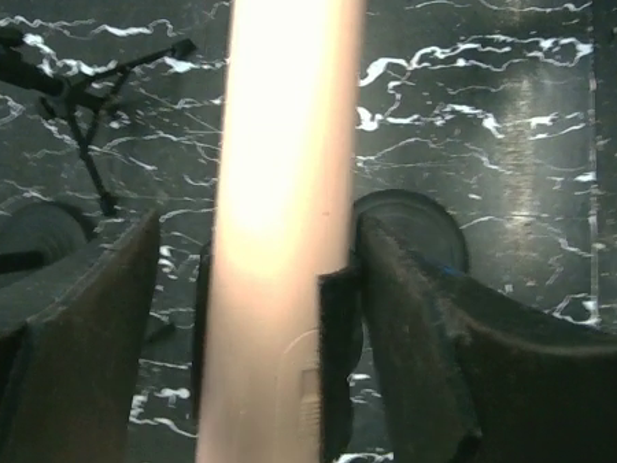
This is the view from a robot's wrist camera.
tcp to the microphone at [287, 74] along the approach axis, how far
0.7 cm
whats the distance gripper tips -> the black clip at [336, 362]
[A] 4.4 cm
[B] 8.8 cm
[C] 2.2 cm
A
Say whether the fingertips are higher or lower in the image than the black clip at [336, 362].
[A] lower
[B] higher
B
